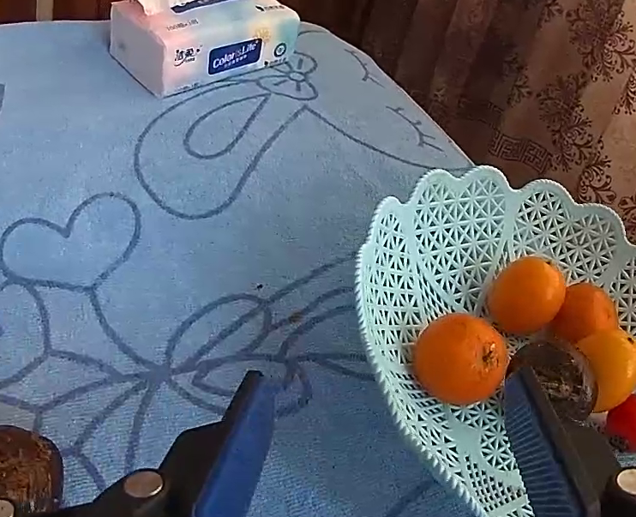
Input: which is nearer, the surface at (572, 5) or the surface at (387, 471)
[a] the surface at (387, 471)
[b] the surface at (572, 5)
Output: [a]
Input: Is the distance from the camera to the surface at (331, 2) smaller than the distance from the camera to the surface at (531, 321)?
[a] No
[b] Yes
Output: [a]
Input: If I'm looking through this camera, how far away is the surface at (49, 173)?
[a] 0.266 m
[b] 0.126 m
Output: [a]
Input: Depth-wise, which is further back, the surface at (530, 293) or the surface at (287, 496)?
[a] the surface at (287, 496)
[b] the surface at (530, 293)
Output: [b]
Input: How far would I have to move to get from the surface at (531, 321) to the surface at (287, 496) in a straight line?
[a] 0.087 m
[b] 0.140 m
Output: [b]
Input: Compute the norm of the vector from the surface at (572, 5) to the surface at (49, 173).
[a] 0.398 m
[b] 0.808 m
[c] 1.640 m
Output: [b]
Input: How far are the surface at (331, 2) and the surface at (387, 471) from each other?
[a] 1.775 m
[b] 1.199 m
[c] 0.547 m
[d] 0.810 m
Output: [b]
